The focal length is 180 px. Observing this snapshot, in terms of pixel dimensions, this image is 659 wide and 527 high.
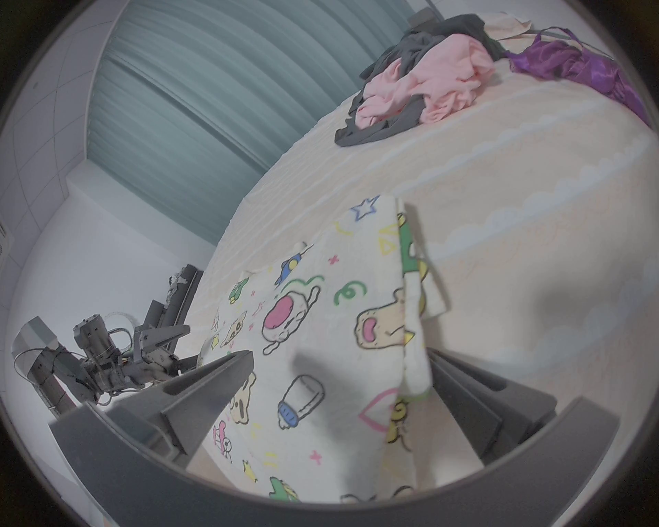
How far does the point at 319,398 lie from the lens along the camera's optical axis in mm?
83

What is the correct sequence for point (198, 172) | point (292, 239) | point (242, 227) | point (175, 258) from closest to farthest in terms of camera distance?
point (292, 239) < point (242, 227) < point (198, 172) < point (175, 258)

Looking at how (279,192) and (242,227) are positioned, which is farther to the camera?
(242,227)

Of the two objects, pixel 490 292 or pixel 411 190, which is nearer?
pixel 490 292

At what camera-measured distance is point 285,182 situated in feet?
1.694

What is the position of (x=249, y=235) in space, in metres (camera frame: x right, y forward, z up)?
(-0.235, 0.493, 0.086)

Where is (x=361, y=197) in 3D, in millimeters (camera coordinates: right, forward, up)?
(37, 193, 76)

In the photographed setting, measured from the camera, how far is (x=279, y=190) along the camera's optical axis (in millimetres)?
507

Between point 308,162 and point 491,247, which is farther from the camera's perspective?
point 308,162

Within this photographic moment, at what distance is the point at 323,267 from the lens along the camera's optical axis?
0.125 meters

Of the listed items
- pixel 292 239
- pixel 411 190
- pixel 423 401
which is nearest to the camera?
pixel 423 401

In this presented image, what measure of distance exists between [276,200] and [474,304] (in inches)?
19.45

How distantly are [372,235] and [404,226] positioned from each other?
0.022 m

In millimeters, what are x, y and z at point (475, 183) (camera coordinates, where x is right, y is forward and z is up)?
(111, 103, 62)

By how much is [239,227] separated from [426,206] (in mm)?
752

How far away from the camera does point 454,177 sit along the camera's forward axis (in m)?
0.119

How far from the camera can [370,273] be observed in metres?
0.104

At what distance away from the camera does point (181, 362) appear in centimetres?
22.6

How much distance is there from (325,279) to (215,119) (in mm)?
1803

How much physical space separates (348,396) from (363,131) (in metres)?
0.357

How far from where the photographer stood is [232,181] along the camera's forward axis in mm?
1552

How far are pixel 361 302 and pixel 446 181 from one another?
0.123 m

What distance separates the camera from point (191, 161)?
52.16 inches
